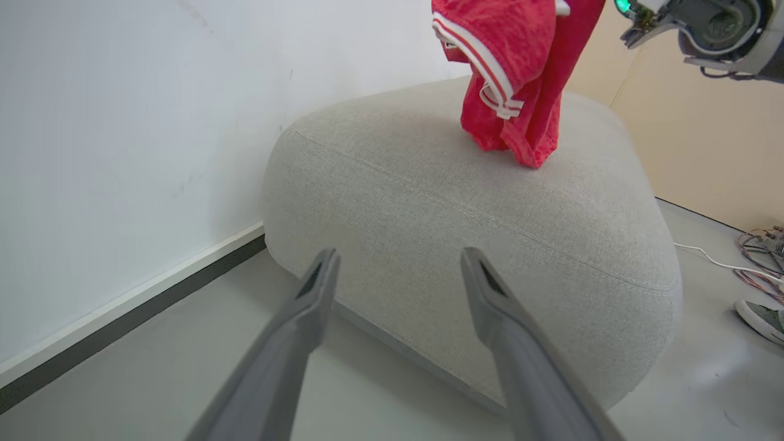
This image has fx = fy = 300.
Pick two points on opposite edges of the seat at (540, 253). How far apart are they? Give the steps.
Physical size ≈ 49.8 cm
Opposite edges: (313, 113), (673, 336)
Size in pixels = sqrt((673 - 313)^2 + (336 - 113)^2) = 423 px
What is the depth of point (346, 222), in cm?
37.1
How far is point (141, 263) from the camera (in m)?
0.434
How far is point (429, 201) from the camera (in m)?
0.332
